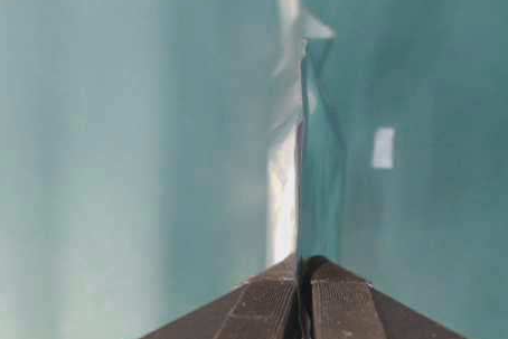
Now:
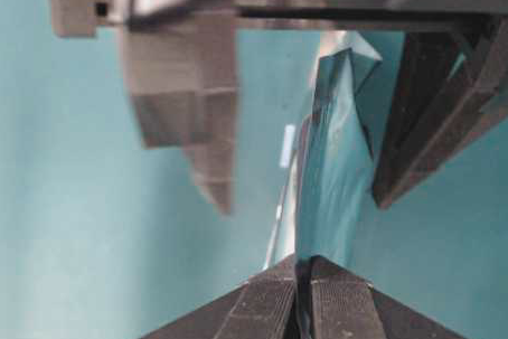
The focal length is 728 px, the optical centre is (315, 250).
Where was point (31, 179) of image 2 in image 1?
[62, 188]
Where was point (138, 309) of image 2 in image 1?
[160, 302]
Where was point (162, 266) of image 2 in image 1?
[180, 263]
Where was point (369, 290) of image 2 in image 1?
on the gripper
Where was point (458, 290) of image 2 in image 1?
[452, 277]
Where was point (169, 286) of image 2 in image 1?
[187, 281]
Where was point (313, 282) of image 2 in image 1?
on the gripper
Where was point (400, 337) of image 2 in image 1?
on the gripper
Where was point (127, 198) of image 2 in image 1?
[146, 202]
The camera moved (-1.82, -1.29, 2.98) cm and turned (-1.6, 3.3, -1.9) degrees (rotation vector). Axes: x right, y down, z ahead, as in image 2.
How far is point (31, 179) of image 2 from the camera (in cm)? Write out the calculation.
In image 1: (62, 188)
Lens distortion: small
With the camera's turn undone = (62, 188) rotated by (1.6, -3.3, 1.9) degrees = (16, 157)
Shift in y = 157 - 179 = -22 px
Pixels from centre = 157 - 250 = -93 px
Depth = (focal length * move down - pixels from centre * move ahead) / shift = (728 * (-1.29) - (-93) * 2.98) / (-22) = (-939.12 - (-277.14)) / (-22) = -661.98 / (-22) = 30.1 cm
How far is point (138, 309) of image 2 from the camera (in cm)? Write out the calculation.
In image 1: (160, 302)
Lens distortion: small
With the camera's turn undone = (160, 302) rotated by (1.6, -3.3, 1.9) degrees = (115, 276)
Shift in y = 276 - 309 = -33 px
Pixels from centre = 276 - 250 = 26 px
Depth = (focal length * move down - pixels from centre * move ahead) / shift = (728 * (-1.29) - 26 * 2.98) / (-33) = (-939.12 - 77.48) / (-33) = -1016.6 / (-33) = 30.8 cm
